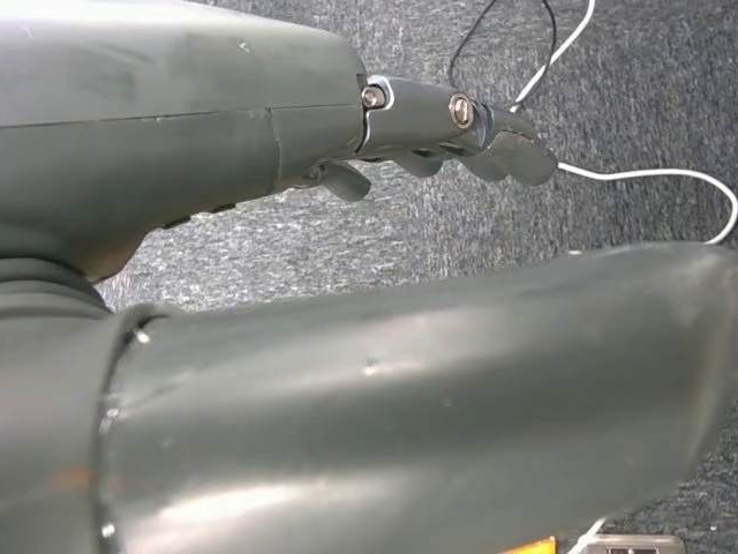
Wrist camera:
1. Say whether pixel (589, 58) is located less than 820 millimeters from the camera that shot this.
Yes
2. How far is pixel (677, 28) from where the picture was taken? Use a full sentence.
Relative to the camera, pixel (677, 28) sits at a depth of 518 millimeters.
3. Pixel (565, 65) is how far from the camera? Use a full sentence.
The camera is separated from pixel (565, 65) by 554 millimeters.
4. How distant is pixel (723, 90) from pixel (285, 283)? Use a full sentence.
The 3D distance between pixel (285, 283) and pixel (723, 90) comes to 531 millimeters.
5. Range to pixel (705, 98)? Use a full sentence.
The range from the camera to pixel (705, 98) is 493 millimeters.
